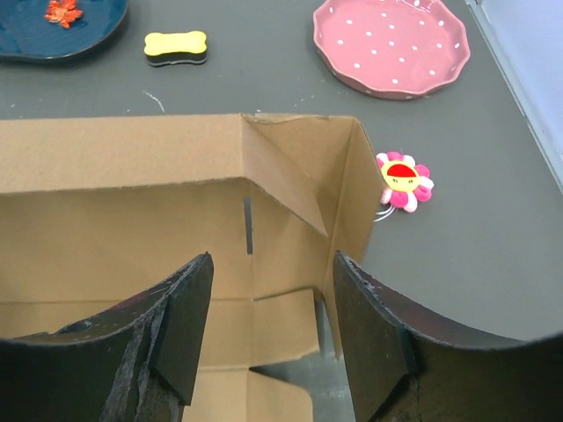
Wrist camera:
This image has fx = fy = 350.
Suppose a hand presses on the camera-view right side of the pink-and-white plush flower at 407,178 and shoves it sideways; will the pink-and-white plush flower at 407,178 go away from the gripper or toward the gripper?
toward the gripper

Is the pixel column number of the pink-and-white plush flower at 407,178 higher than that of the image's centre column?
yes

